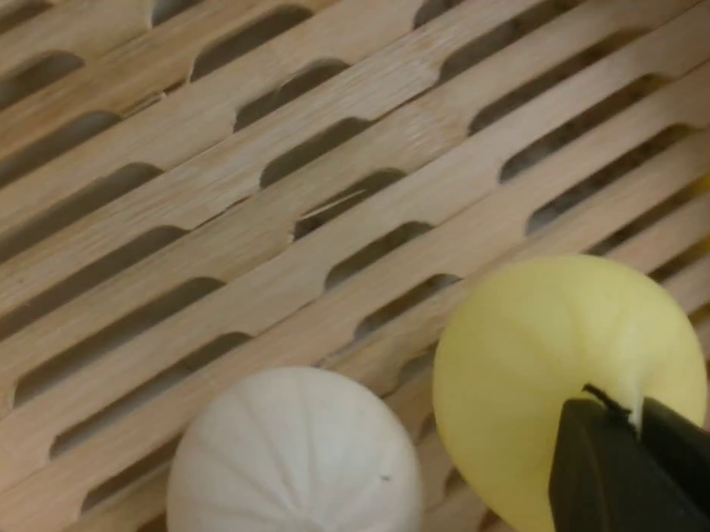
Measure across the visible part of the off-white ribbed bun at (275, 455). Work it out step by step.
Actual size: about 4.8 cm
Opposite edges: (175, 455), (416, 455)
Apparent size = 416 - 175 = 241 px
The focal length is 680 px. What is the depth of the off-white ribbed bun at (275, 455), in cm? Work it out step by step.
Depth = focal length * actual size / apparent size = 680 * 4.8 / 241 = 13.5 cm
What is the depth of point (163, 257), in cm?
15.6
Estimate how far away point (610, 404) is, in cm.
11.0
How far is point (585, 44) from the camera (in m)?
0.167
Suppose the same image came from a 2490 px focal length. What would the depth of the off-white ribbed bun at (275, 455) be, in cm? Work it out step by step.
Depth = focal length * actual size / apparent size = 2490 * 4.8 / 241 = 49.6 cm
